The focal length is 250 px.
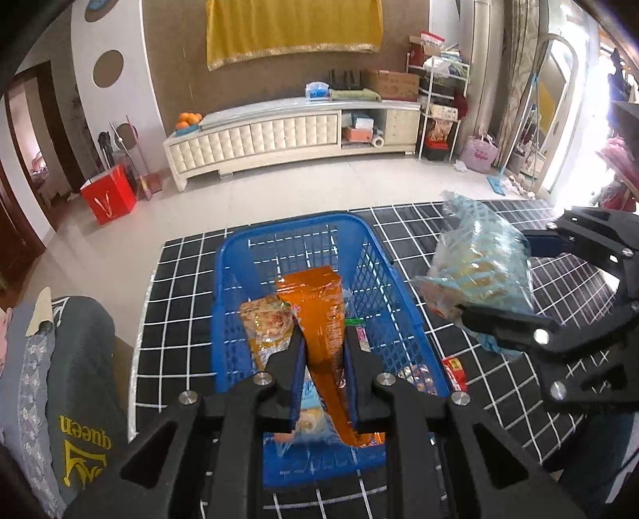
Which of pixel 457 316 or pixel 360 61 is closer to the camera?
pixel 457 316

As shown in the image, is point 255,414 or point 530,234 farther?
point 530,234

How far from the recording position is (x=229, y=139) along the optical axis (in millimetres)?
1227

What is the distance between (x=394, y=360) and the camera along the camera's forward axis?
0.755ft

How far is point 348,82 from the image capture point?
4.371 feet

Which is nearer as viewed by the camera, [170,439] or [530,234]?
[170,439]

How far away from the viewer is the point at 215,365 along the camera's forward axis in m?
0.166

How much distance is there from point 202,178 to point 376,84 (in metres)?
1.319

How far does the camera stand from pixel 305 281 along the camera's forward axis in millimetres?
116

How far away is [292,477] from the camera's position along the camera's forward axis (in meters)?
0.115

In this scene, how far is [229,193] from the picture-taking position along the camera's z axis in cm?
131.0

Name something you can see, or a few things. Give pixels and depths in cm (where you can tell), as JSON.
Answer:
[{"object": "pink bag", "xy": [478, 154], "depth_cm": 139.0}, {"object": "yellow cloth", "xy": [293, 30]}, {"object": "long cream cabinet", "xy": [279, 136], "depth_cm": 130.2}, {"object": "red paper bag", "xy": [108, 197]}, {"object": "blue tissue box", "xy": [317, 90], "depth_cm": 119.3}]

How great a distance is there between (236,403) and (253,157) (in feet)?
5.041

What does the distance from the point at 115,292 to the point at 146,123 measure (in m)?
1.221

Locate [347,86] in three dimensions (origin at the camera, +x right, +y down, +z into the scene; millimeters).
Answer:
(159, -1232, 1318)

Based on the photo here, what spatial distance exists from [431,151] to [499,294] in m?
1.760

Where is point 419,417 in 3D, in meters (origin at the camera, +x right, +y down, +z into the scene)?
(0.027, 0.043, 0.057)

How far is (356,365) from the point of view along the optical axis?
0.281 feet
